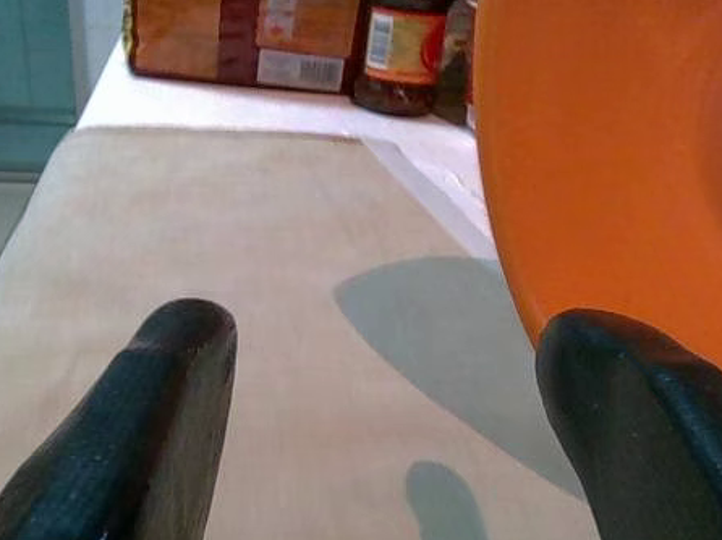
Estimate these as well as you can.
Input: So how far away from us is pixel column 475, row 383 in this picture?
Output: 0.202 meters.
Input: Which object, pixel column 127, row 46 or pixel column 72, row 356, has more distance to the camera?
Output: Pixel column 127, row 46.
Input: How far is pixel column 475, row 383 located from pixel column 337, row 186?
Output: 0.166 meters.
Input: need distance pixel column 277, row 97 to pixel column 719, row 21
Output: 0.355 meters.
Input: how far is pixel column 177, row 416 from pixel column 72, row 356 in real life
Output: 0.139 meters.
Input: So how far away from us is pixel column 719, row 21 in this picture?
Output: 0.176 meters.
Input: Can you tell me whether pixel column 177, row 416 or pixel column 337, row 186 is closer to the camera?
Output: Pixel column 177, row 416.
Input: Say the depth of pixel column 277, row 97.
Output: 0.488 meters.
